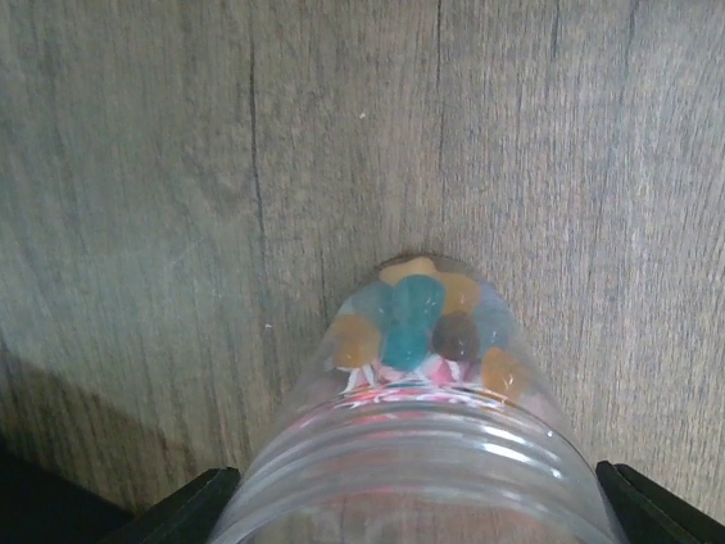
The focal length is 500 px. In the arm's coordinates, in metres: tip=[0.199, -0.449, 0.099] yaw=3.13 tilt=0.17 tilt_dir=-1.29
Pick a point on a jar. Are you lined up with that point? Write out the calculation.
Jar: at (408, 430)
Where the gripper would land: (430, 341)
Gap right in the picture ≈ -0.002 m
Gap up in the picture ≈ 0.017 m, after correcting for the viewing angle (in raw pixels, the point is below the landing spot)
Picture right, in the arm's axes = (cos(yaw), sin(yaw)) = (cos(3.13), sin(3.13)) = (-1.000, 0.012)
Picture up, in the arm's axes = (-sin(yaw), cos(yaw)) = (-0.012, -1.000)
Move = gap right · picture right + gap up · picture up = -0.002 · (-1.000, 0.012) + 0.017 · (-0.012, -1.000) = (0.002, -0.017) m
New position = tip + move = (0.199, -0.449) + (0.002, -0.017) = (0.201, -0.466) m
Length of the move = √(0.002² + (-0.017)²) = 0.017 m
Lined up (within 0.02 m)? 0.017 < 0.02, so yes
